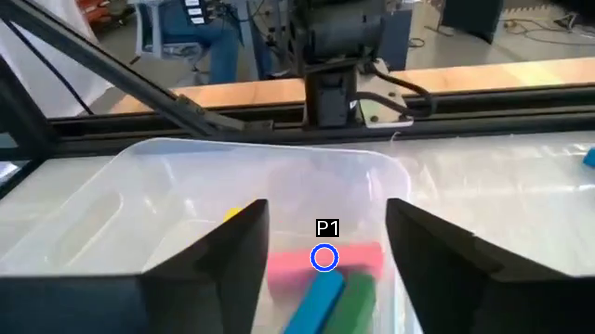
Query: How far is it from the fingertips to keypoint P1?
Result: Keypoint P1 is located 3.4 inches from the end effector's fingertips.
